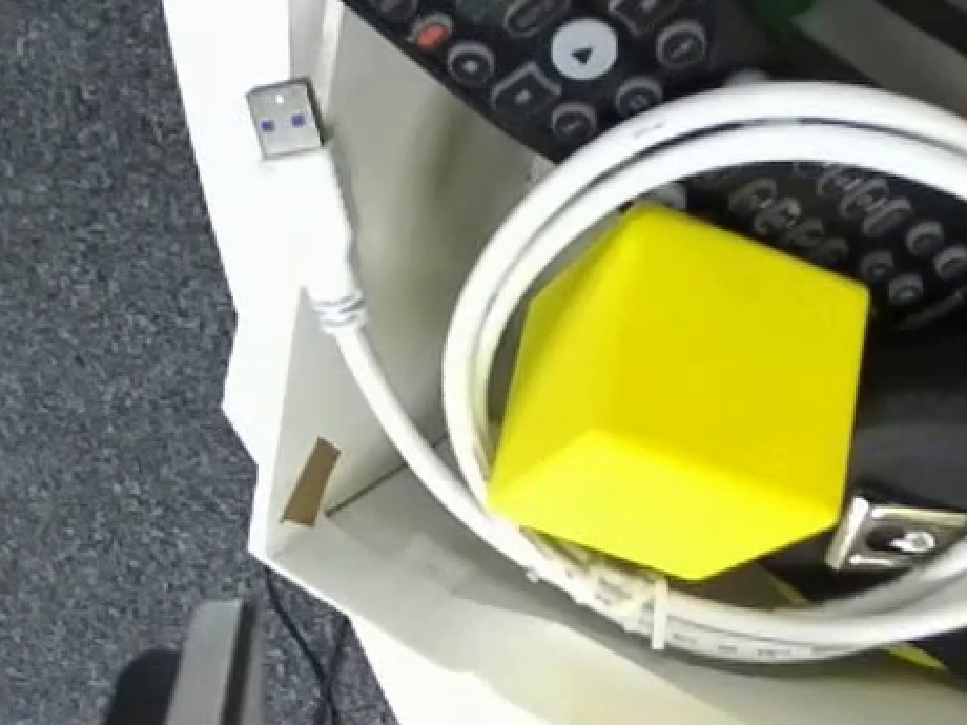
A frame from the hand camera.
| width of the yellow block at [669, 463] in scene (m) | 0.063 |
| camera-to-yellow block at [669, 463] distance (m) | 0.246 |
